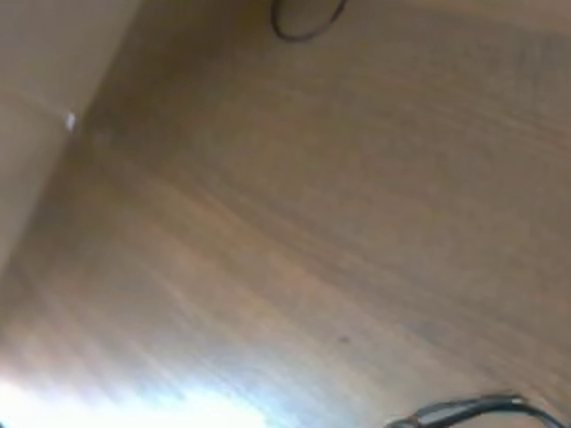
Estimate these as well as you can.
Checking: how far is pixel (x=381, y=6) from my camera right now? Give it in cm.
65.0 cm.
I want to know how far pixel (x=301, y=244) is from pixel (x=322, y=324). Give it in cm.
8.6 cm.
Compute the norm of the vector from pixel (x=165, y=291) to pixel (x=242, y=374). Give it in cm.
15.9 cm.
Using depth, how far is pixel (x=381, y=6) from pixel (x=201, y=315)? Give it in cm.
36.4 cm.
